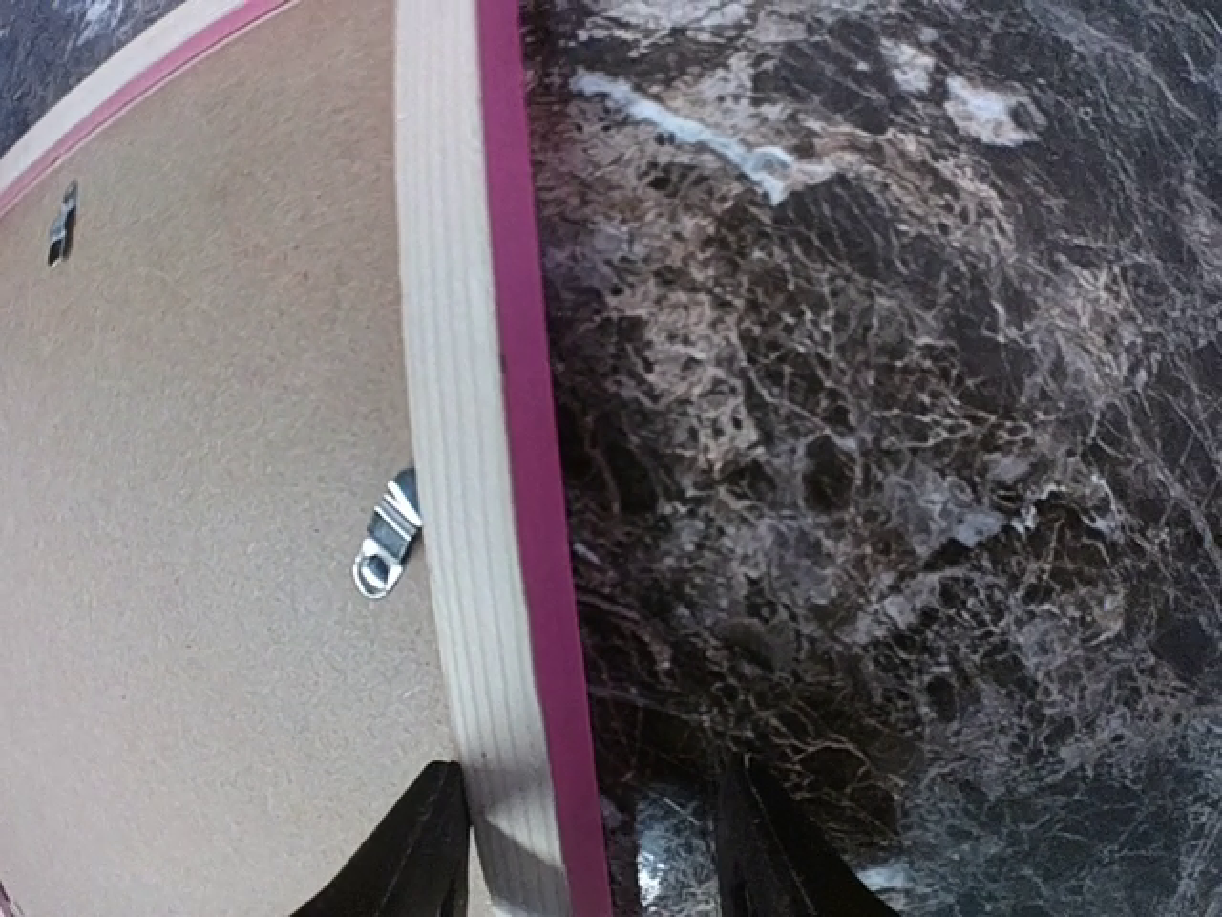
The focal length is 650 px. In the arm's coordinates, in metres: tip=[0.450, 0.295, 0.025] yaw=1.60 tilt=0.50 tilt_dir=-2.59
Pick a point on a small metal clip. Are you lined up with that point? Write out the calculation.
Small metal clip: pixel (396, 524)
Where the gripper would land: (596, 791)
Offset right in the picture ≈ -0.035 m
Offset up in the picture ≈ 0.042 m
Picture right, in the arm's axes = (cos(yaw), sin(yaw)) = (cos(1.60), sin(1.60)) = (-0.029, 1.000)
Picture up, in the arm's axes = (-sin(yaw), cos(yaw)) = (-1.000, -0.029)
Move = offset right × picture right + offset up × picture up = -0.035 × (-0.029, 1.000) + 0.042 × (-1.000, -0.029) = (-0.041, -0.036) m
New position = tip + move = (0.450, 0.295) + (-0.041, -0.036) = (0.409, 0.259) m
Distance to move = √((-0.041)² + (-0.036)²) = 0.055 m
Lined up (within 0.02 m)? 0.055 ≥ 0.02, so no
